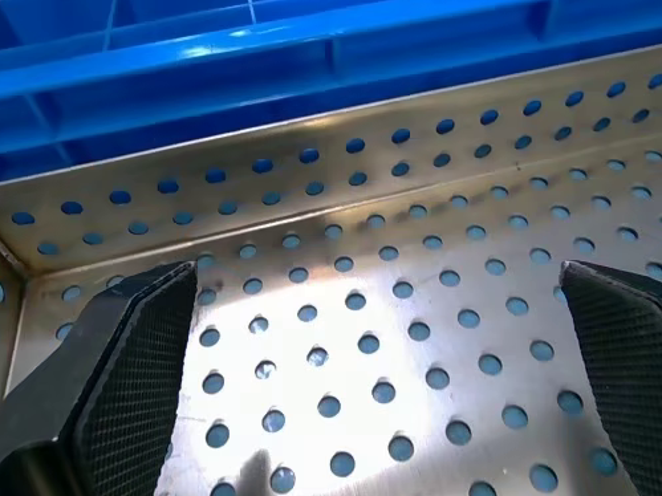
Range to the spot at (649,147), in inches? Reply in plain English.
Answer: Along the camera's viewing axis, the spot at (649,147) is 7.6 inches out.
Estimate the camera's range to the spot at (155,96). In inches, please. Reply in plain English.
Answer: The distance from the camera to the spot at (155,96) is 6.1 inches.
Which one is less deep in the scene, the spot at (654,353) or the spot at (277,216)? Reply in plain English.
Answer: Weighing the spot at (654,353) against the spot at (277,216) for camera distance, the nearer is the spot at (654,353).
